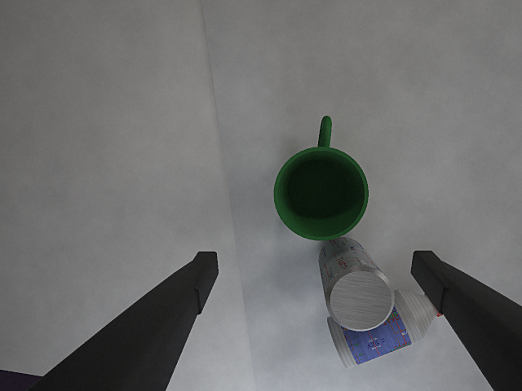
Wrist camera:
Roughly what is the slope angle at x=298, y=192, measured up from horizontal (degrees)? 0
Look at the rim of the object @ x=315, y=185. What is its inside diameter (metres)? 0.088
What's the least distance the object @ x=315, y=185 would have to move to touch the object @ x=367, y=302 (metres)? 0.025
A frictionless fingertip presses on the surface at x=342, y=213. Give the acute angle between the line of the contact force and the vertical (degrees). 86
